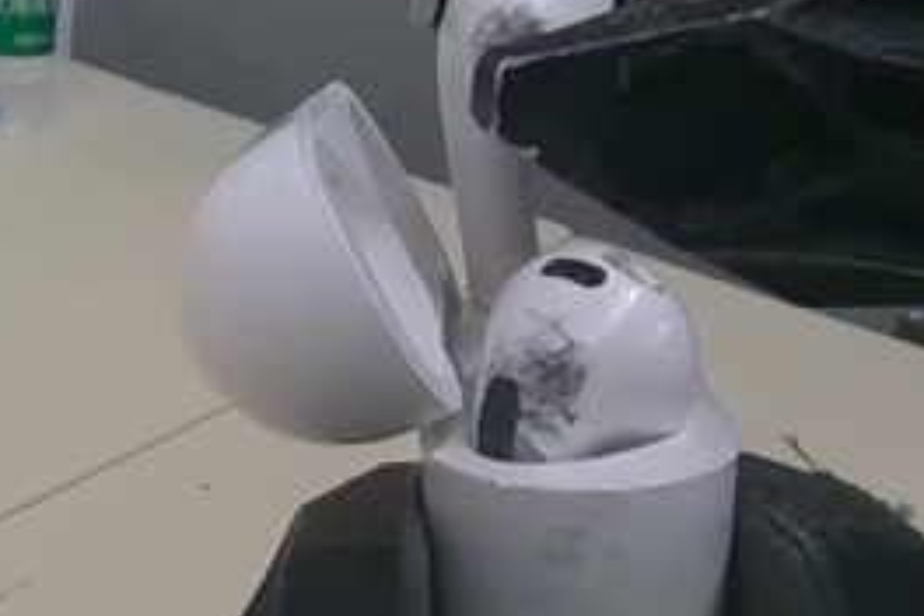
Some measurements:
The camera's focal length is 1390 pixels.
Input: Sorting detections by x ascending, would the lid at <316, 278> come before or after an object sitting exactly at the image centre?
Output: Before
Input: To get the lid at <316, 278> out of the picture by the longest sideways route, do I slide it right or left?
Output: Right
